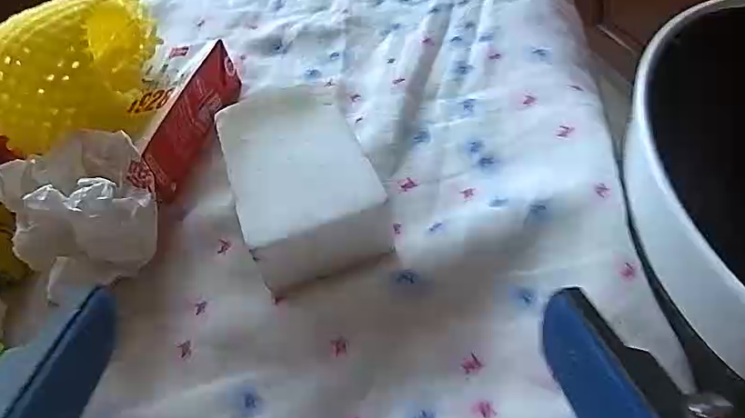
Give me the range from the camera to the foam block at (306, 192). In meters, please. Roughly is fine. 0.19 m
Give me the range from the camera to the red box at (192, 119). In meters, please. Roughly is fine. 0.26 m
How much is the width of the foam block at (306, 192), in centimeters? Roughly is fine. 5 cm
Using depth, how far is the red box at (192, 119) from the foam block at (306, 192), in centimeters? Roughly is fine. 10 cm
